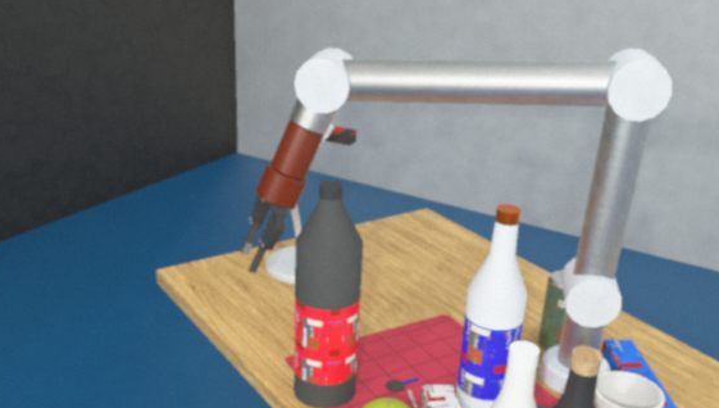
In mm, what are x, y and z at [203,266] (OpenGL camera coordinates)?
(-292, -117, -1415)

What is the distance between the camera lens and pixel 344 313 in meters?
0.98

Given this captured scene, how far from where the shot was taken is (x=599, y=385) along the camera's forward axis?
3.131 feet

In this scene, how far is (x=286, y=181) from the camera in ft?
3.53

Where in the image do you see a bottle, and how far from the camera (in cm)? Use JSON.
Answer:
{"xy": [327, 303], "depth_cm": 96.5}

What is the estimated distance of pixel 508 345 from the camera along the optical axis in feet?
3.16

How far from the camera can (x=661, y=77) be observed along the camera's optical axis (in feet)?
2.96

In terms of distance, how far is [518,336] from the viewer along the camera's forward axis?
0.97 meters

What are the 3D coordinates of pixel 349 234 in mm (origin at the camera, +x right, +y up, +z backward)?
(-13, -38, -954)

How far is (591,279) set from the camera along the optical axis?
3.317ft

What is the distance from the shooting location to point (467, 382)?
997 mm
